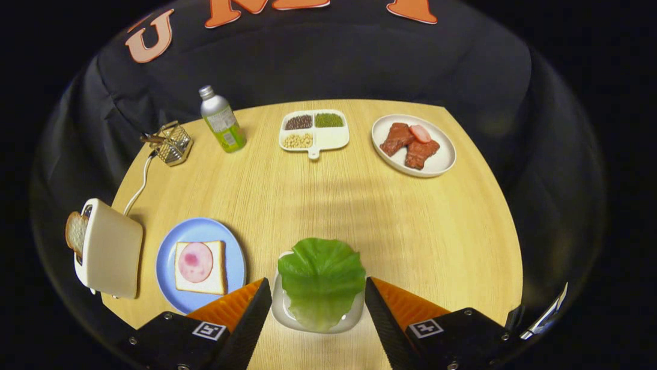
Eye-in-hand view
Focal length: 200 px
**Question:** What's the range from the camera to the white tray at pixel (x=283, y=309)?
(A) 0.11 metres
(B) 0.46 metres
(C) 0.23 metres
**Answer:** (C)

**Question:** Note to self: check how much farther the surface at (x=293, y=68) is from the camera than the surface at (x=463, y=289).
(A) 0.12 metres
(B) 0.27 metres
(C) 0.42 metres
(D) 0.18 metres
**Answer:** (B)

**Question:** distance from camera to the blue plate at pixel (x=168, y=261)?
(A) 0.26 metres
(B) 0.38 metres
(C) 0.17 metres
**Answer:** (A)

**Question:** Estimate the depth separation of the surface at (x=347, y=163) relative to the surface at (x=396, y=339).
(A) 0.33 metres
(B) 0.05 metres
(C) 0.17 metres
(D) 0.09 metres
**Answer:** (A)

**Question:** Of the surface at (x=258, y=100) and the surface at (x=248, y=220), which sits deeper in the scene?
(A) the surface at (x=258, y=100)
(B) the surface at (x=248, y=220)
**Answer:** (A)

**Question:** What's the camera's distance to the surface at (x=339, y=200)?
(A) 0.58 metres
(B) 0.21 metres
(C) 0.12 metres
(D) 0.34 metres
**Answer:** (D)

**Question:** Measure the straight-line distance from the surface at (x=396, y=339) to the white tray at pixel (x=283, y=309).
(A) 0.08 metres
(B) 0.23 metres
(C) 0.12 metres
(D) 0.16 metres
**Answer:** (B)

